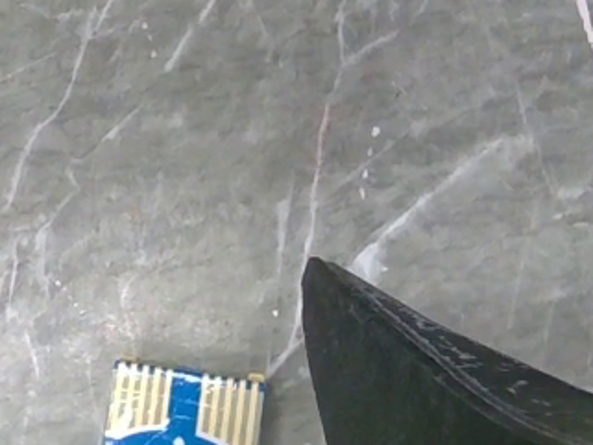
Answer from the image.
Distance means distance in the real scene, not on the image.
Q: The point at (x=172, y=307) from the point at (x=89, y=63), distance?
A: 0.127 meters
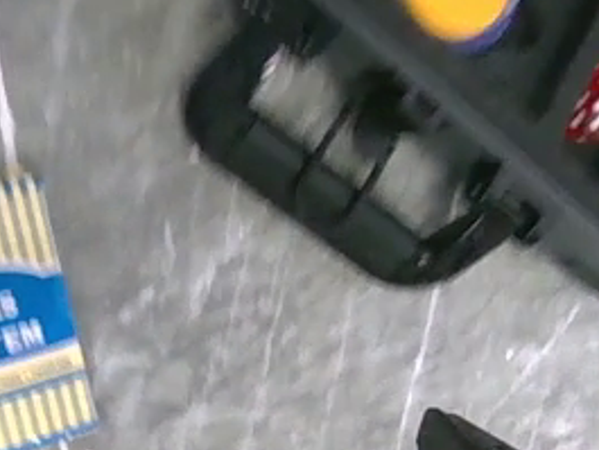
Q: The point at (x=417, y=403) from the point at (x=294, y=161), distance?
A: 0.130 meters
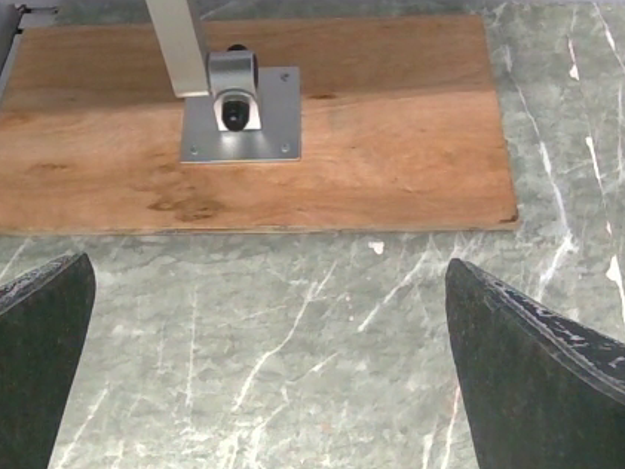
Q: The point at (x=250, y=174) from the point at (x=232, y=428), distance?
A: 0.197 meters
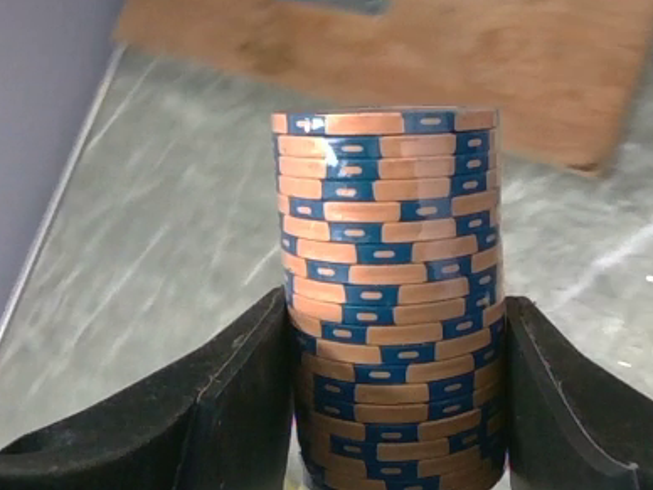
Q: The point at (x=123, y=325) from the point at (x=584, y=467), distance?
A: 0.537 meters
